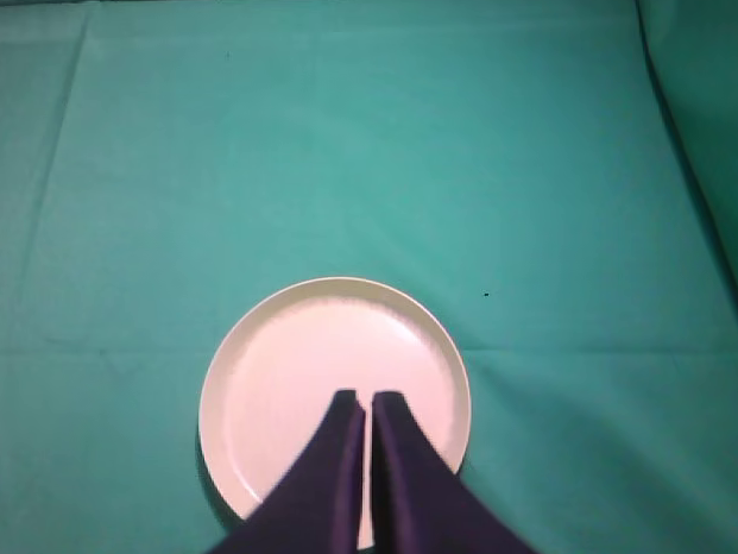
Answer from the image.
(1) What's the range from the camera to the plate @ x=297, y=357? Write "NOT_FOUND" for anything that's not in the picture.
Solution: 44.0 cm
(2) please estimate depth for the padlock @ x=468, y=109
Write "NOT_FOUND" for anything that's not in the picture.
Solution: NOT_FOUND
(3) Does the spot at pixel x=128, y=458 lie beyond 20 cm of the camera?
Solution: yes
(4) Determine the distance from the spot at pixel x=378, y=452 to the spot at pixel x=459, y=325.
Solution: 35.6 cm
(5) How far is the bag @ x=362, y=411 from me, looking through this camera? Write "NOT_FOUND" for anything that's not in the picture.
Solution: NOT_FOUND
